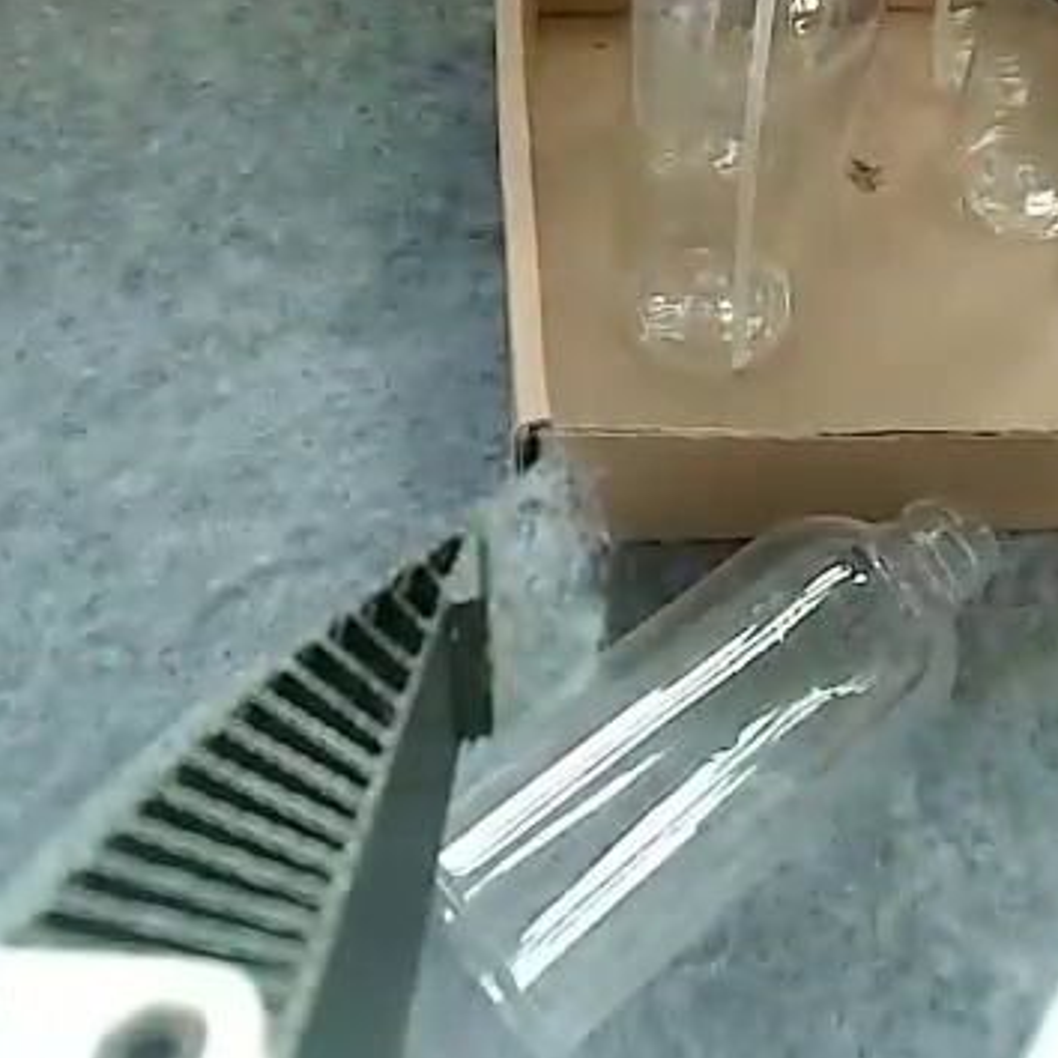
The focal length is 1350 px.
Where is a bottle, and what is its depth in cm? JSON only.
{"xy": [641, 805], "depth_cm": 23.0}
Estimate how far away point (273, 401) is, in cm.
27.4
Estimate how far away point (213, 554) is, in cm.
25.4
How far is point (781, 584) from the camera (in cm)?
25.4
